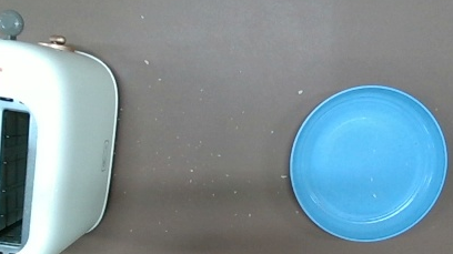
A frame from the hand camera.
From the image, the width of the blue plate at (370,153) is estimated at 19.7 centimetres.
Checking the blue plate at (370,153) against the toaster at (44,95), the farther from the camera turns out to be the blue plate.
